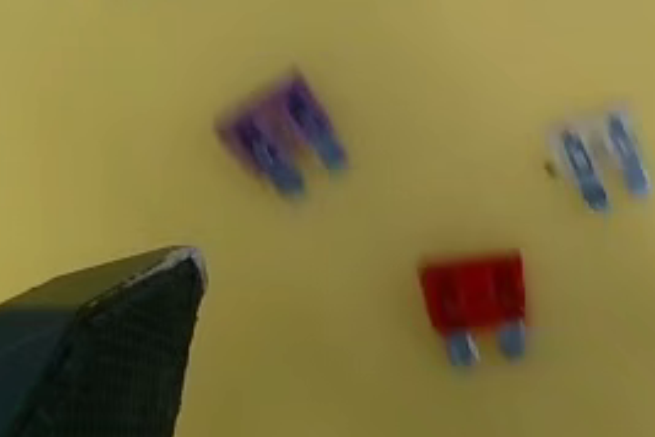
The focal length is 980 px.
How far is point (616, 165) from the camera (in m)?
0.183
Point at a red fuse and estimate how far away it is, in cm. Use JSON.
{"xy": [472, 293], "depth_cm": 16.4}
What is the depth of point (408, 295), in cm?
16.3
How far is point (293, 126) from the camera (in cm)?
17.1
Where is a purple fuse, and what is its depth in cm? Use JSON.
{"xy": [280, 123], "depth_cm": 17.1}
